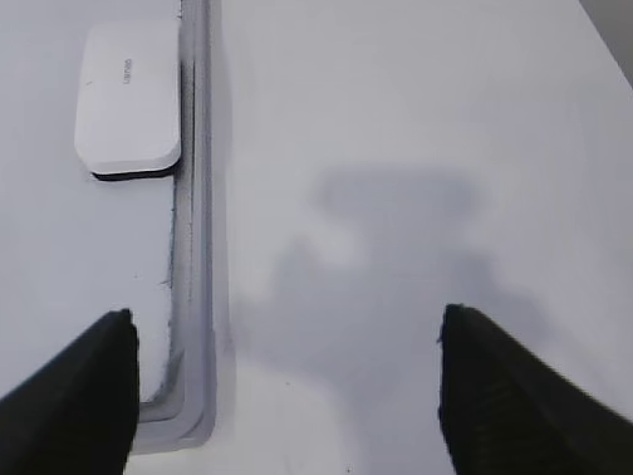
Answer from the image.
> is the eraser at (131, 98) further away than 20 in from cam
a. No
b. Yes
a
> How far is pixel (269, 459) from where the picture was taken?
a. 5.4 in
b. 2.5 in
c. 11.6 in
c
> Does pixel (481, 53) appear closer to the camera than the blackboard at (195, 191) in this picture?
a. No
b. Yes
a
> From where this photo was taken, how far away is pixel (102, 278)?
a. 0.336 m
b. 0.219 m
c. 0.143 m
a
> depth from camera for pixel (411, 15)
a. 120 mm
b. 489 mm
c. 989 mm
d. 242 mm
b
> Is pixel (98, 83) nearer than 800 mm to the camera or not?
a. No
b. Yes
b
